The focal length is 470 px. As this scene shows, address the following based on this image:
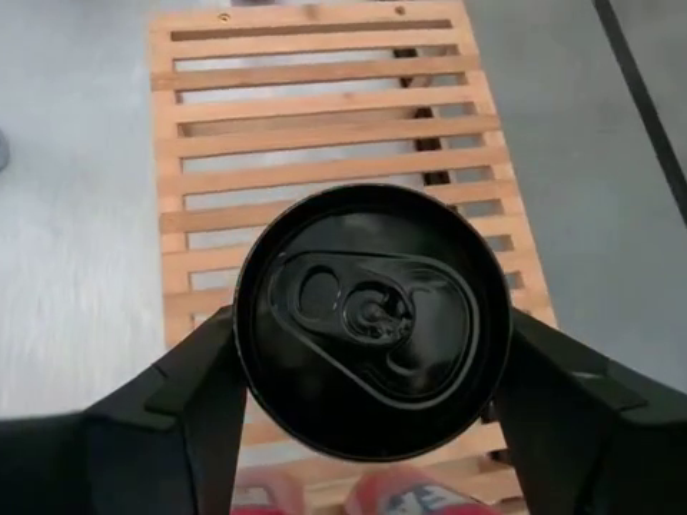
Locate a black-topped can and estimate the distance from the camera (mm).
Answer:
(364,314), 92 mm

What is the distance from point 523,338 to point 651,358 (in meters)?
1.509

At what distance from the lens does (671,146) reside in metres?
1.564

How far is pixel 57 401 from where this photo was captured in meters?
0.407

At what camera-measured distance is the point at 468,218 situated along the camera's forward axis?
1.104 ft

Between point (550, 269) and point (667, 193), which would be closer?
point (550, 269)

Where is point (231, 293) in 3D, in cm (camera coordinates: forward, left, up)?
(29.2, 7.2, -2.3)

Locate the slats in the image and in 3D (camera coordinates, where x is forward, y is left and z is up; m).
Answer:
[321, 100], at (0.340, 0.017, 0.115)

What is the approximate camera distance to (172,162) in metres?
0.312

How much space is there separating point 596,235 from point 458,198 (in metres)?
1.278

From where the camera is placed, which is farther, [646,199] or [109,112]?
[646,199]

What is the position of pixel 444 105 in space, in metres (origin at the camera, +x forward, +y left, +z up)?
(0.358, -0.076, 0.116)

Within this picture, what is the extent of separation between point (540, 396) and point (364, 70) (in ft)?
1.045

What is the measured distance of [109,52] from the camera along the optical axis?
0.516m

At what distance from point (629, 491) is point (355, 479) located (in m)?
0.237

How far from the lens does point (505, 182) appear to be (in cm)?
34.4

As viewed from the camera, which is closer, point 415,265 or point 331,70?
point 415,265

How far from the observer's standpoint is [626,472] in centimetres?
6.4

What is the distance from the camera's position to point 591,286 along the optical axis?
1368mm
